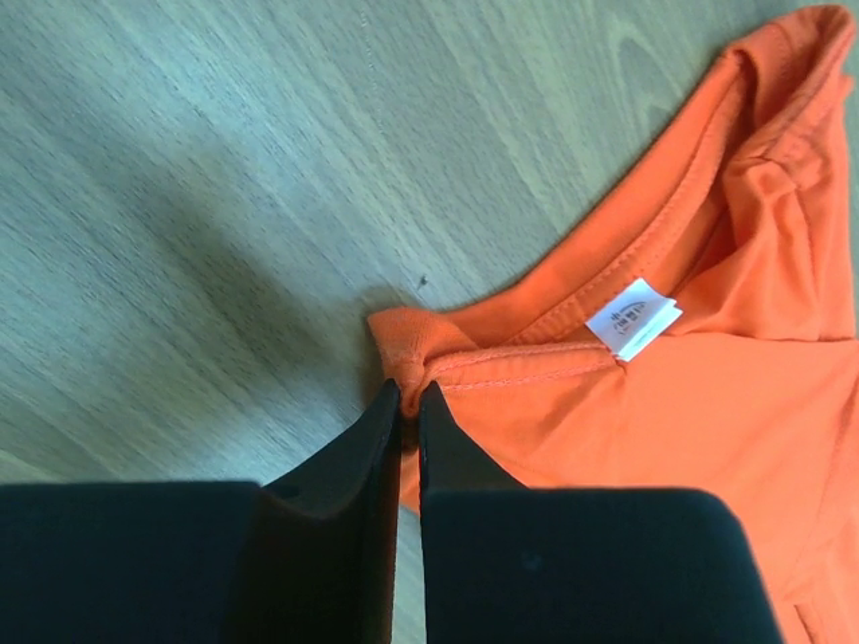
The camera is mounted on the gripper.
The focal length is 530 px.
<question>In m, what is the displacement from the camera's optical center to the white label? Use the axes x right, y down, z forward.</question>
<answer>0.074, -0.005, 0.188</answer>
